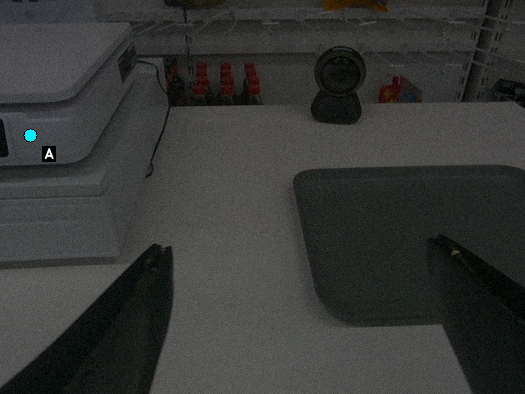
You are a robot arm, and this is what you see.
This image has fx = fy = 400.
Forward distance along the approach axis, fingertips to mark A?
Around 241 millimeters.

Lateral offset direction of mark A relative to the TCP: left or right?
Left.

